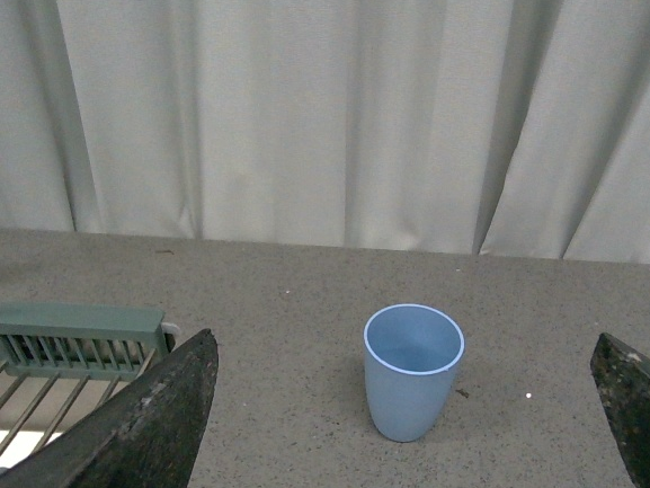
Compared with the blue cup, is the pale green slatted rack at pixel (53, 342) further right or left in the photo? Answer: Left
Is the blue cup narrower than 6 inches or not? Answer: Yes
